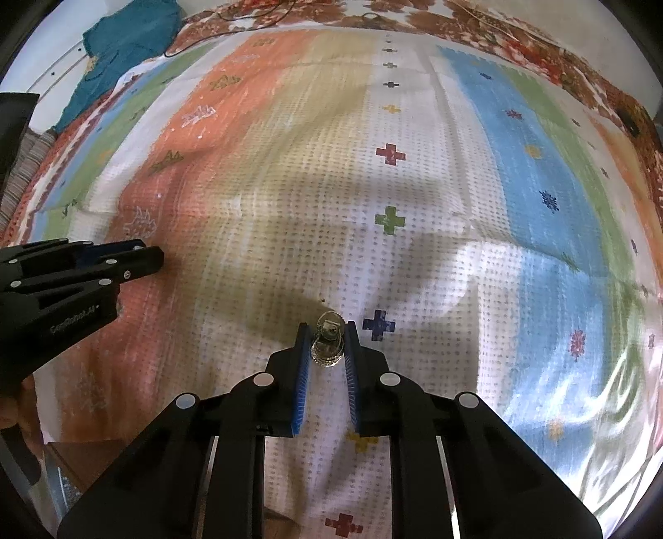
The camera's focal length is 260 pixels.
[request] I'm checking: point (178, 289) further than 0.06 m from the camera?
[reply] Yes
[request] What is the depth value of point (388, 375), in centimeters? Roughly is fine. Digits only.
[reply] 8
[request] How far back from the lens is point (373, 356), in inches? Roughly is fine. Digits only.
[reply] 4
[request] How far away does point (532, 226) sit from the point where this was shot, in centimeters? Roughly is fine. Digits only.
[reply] 13
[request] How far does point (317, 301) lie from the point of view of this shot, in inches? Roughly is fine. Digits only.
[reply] 5
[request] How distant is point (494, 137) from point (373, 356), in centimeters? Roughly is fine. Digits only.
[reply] 21
